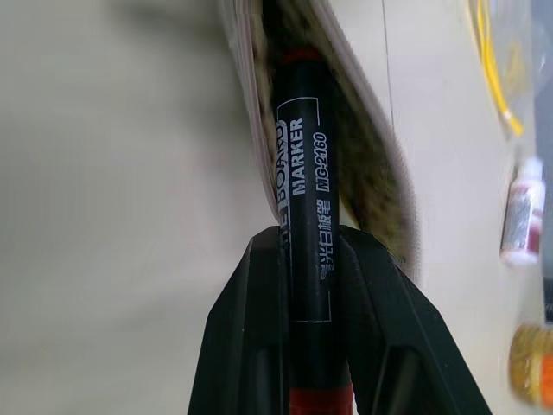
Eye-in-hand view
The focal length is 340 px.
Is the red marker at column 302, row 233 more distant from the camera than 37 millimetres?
yes

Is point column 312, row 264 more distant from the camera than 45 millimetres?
yes

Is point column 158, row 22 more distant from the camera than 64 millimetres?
yes

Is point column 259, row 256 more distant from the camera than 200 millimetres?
no

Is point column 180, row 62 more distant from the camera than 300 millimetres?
no

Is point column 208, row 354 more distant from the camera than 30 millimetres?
yes

